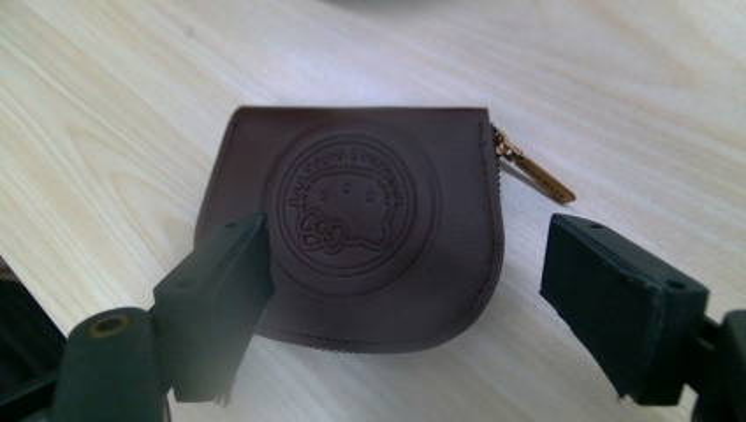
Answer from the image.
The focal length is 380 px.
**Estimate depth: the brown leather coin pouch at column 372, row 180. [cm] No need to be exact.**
approximately 13 cm

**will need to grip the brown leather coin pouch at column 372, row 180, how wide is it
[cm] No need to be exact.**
approximately 11 cm

